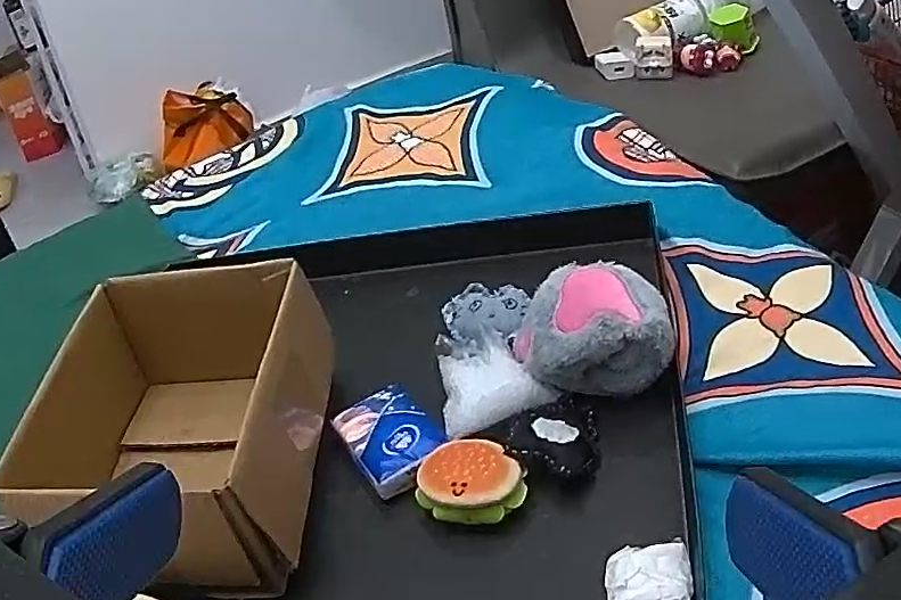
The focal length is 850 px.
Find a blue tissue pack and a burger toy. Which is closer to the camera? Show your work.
Blue tissue pack: pixel (391, 436), depth ~ 48.9 cm
Burger toy: pixel (471, 479), depth ~ 44.4 cm
Compare the depths: 44.4 < 48.9
Closer: burger toy
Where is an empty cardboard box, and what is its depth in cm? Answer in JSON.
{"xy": [178, 417], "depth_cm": 55.2}
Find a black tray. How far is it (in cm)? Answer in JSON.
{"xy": [519, 599], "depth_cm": 40.9}
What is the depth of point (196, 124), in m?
1.623
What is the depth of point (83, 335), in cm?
51.9
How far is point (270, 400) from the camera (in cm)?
45.0
